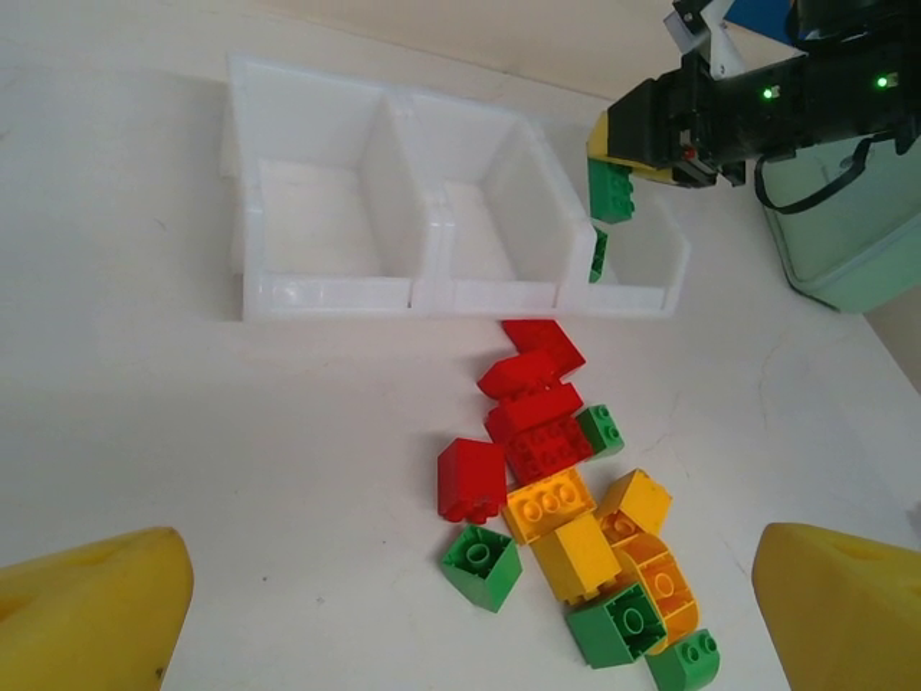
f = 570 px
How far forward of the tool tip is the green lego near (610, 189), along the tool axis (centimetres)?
38.0 cm
